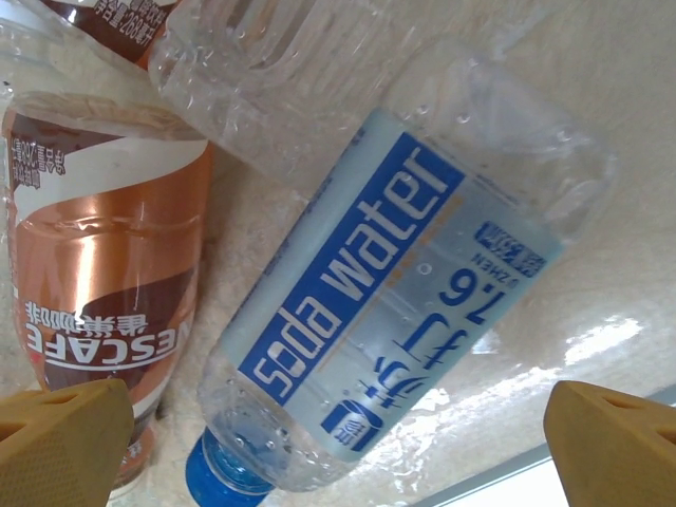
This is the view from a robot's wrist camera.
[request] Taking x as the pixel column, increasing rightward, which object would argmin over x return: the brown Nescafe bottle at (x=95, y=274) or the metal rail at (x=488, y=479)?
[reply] the brown Nescafe bottle
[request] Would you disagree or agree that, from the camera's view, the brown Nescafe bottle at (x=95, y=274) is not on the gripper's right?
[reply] agree
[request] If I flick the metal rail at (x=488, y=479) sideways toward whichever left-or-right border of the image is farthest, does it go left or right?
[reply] left
